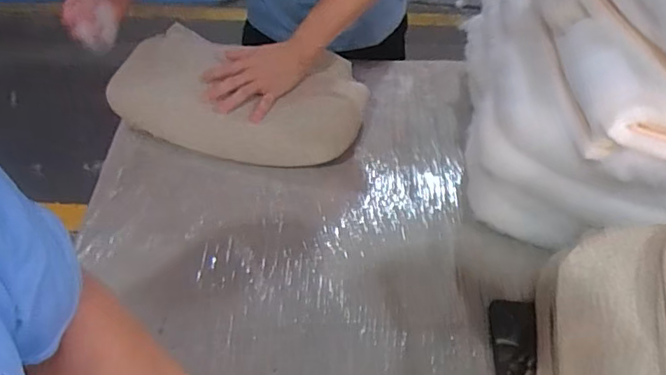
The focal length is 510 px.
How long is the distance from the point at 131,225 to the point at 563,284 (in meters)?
0.601

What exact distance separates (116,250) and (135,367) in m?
0.386

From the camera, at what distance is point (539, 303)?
0.671 m

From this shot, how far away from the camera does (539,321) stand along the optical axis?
662mm

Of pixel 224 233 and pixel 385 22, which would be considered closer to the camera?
pixel 224 233

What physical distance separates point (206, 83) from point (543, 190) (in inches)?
22.37

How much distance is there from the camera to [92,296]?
41.9 cm

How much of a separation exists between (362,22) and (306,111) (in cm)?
28.7

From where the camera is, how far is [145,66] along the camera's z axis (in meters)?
0.907

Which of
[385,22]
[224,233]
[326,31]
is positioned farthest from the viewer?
[385,22]

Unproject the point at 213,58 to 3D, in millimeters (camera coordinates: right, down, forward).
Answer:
(-217, -233, 927)

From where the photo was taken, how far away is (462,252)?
79.8 centimetres

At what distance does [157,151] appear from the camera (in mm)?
877

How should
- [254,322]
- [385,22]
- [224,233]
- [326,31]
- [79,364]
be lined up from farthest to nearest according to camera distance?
[385,22], [326,31], [224,233], [254,322], [79,364]

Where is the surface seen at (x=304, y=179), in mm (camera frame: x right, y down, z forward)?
(-47, -13, 852)

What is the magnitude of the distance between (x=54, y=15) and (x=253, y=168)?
216.1 cm

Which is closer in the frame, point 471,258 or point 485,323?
point 485,323

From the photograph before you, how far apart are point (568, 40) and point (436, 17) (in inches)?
81.00

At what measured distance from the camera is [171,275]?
2.389ft

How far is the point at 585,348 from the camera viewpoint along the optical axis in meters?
0.490

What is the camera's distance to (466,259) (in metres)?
0.797

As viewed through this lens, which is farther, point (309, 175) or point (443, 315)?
point (309, 175)

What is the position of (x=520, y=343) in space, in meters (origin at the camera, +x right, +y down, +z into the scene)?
(0.242, 0.200, 0.661)
